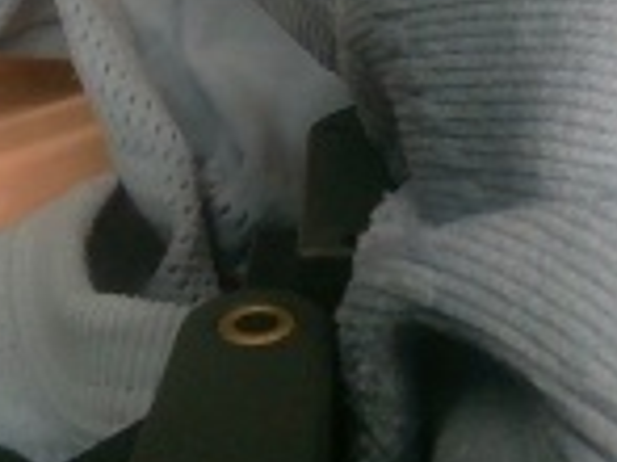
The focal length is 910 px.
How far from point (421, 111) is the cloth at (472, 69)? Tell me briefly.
Looks like 0.6 centimetres.
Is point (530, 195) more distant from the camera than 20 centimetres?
no
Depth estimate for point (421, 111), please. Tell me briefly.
7.9 centimetres from the camera.
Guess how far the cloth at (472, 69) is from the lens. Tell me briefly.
Somewhere near 7.6 centimetres.
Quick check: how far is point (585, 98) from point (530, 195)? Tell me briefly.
Approximately 0.9 centimetres.
